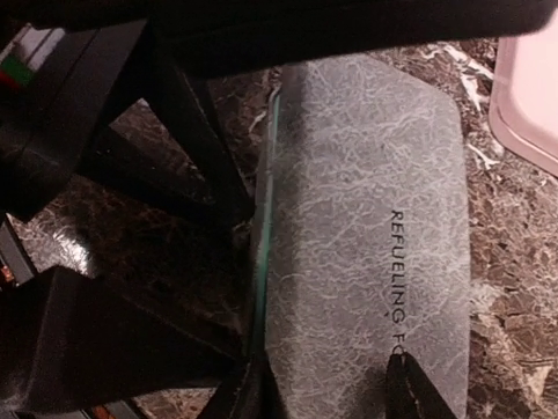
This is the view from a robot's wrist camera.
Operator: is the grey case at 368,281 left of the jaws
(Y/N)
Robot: N
